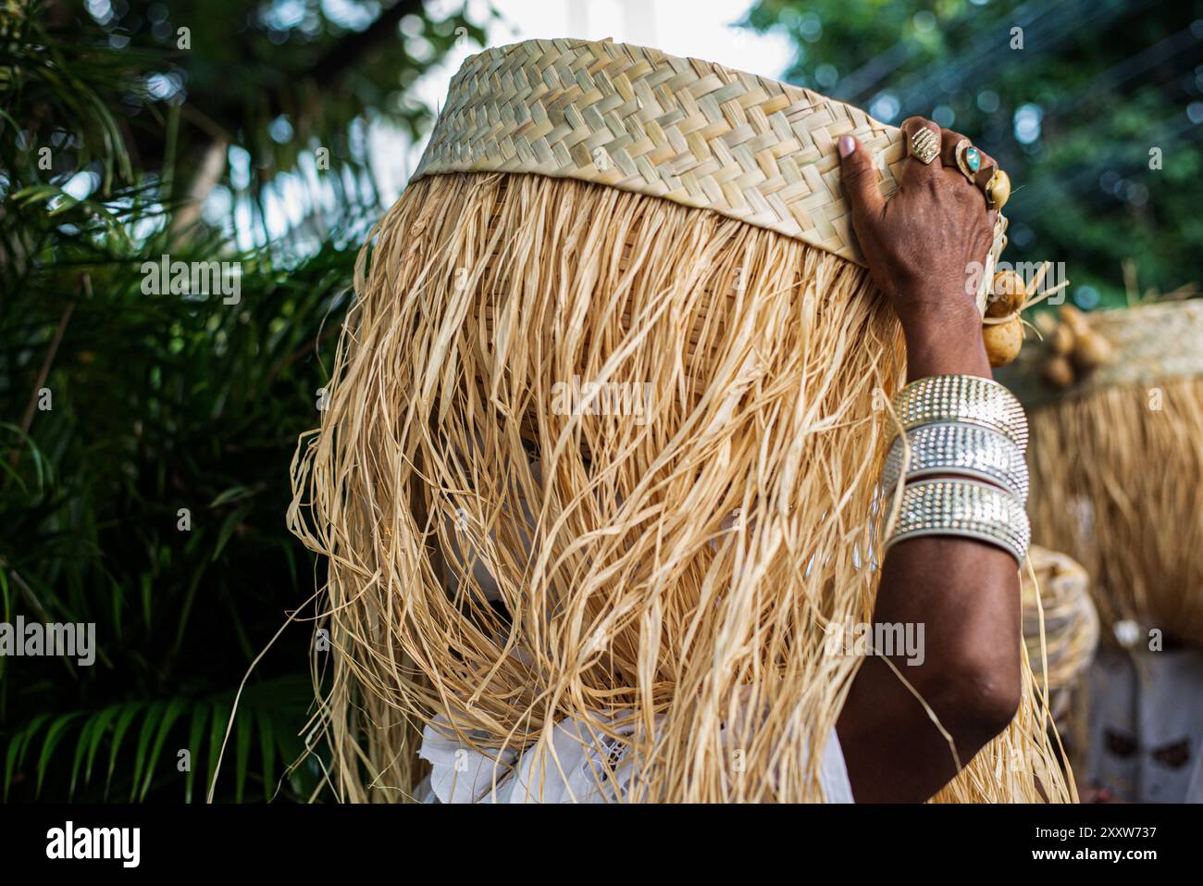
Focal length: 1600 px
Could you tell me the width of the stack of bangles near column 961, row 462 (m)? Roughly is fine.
0.08 meters

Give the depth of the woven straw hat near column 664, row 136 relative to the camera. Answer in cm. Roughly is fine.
91 centimeters

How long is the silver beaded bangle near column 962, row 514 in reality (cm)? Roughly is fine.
7 centimeters

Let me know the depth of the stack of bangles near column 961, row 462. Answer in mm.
850 millimeters

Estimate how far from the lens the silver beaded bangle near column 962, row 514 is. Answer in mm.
841 millimeters

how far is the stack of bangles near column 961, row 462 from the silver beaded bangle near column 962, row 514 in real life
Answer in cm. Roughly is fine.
3 centimeters

